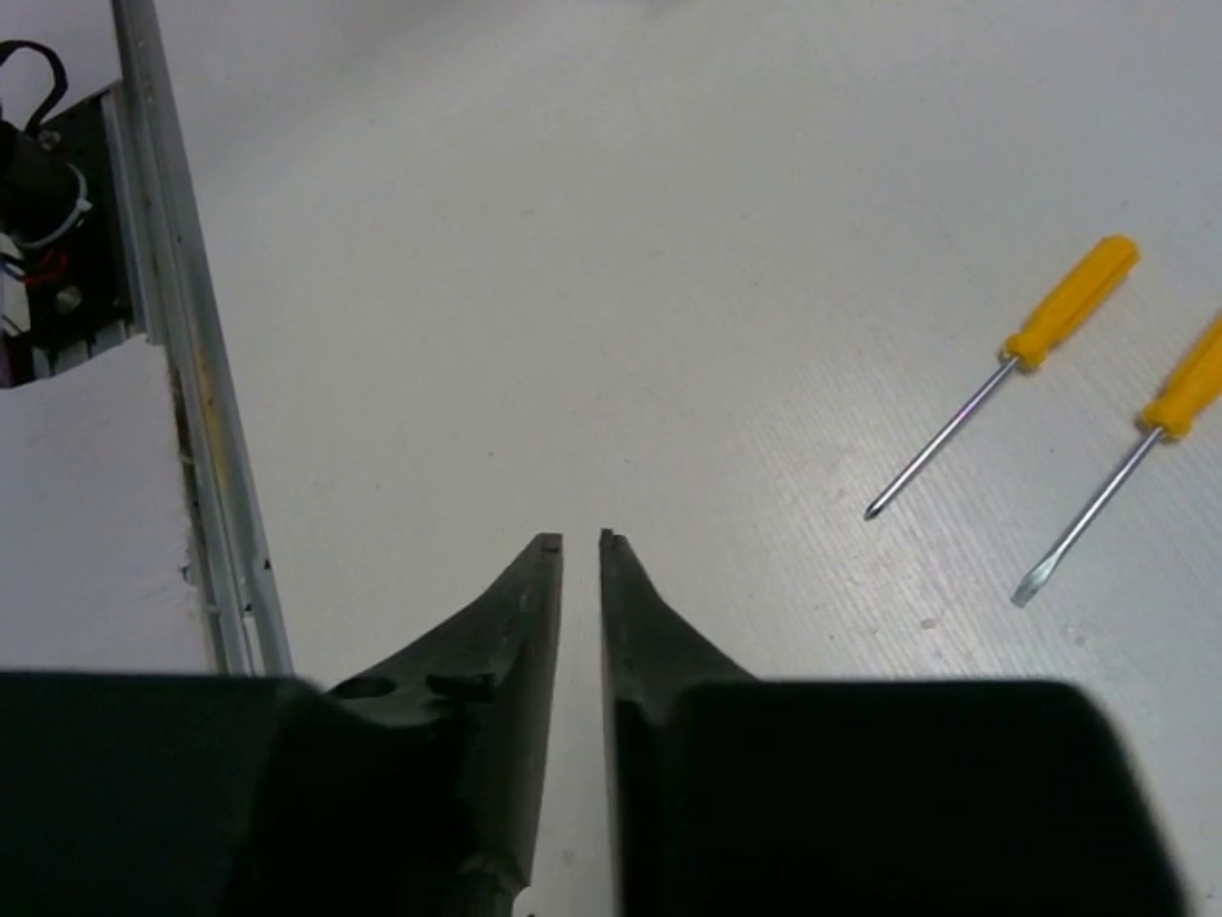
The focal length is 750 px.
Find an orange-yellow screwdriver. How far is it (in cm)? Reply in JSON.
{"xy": [1079, 295], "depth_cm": 31.7}
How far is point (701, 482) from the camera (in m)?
0.35
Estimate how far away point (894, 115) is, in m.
0.38
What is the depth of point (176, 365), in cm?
45.7
